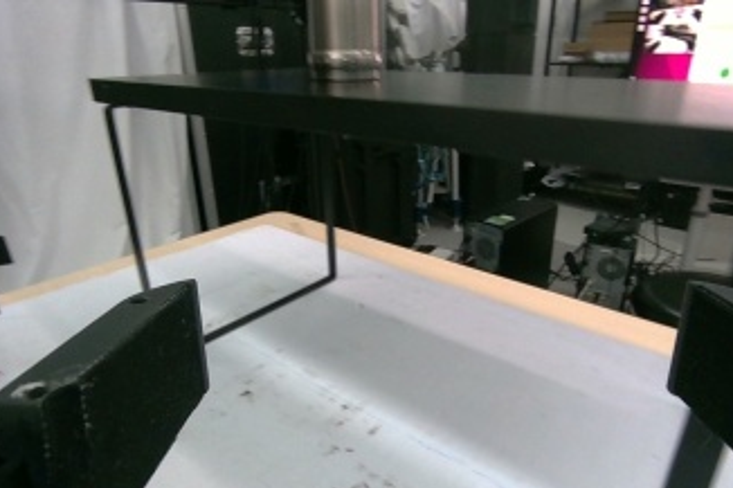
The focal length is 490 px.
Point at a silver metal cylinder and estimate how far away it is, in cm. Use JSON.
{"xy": [333, 34], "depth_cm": 27.0}
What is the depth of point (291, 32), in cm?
203.1
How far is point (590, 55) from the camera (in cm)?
273.0
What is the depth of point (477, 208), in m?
2.556
